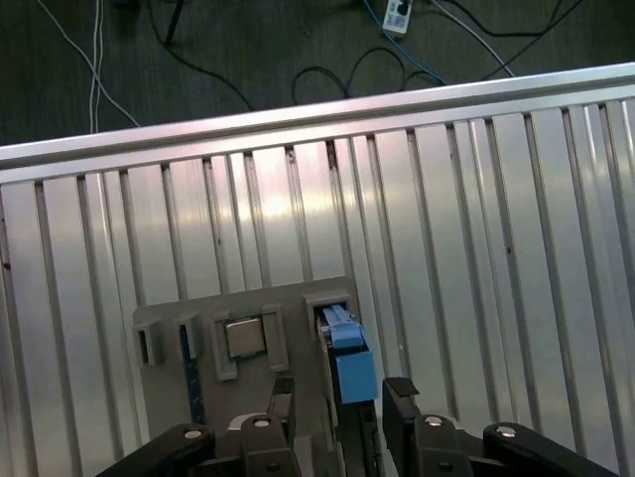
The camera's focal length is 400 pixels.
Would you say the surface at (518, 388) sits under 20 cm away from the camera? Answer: No.
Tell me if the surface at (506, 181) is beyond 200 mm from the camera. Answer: Yes.
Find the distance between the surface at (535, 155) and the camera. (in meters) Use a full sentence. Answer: Relative to the camera, the surface at (535, 155) sits at a depth of 0.394 m.
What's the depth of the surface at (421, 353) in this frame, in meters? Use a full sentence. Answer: The surface at (421, 353) appears at a camera distance of 0.380 m.
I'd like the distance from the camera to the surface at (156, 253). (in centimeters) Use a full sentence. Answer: From the lens, the surface at (156, 253) is about 37.2 cm away.
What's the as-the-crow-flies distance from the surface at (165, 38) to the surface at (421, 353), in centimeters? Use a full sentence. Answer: The vector from the surface at (165, 38) to the surface at (421, 353) has a length of 126.6 cm.
